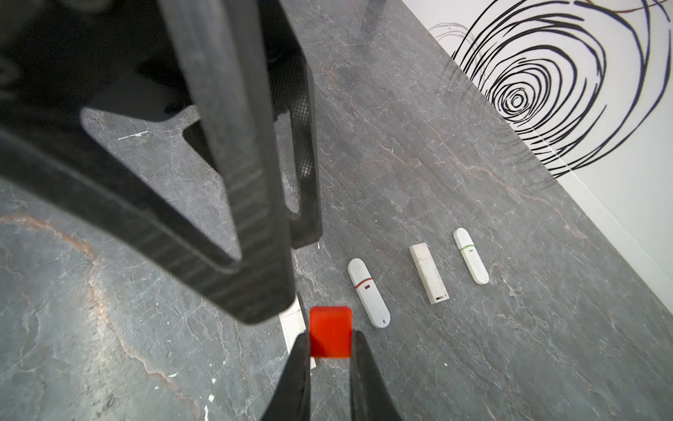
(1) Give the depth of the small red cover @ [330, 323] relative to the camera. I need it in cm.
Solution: In this image, the depth of the small red cover @ [330, 323] is roughly 9.1 cm.
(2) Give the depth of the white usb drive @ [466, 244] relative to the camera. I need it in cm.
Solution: In this image, the depth of the white usb drive @ [466, 244] is roughly 26.6 cm.
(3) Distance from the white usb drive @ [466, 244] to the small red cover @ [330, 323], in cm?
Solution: The direct distance between the small red cover @ [330, 323] and the white usb drive @ [466, 244] works out to 23.3 cm.
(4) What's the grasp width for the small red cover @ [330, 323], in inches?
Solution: The small red cover @ [330, 323] is approximately 0.6 in in width.
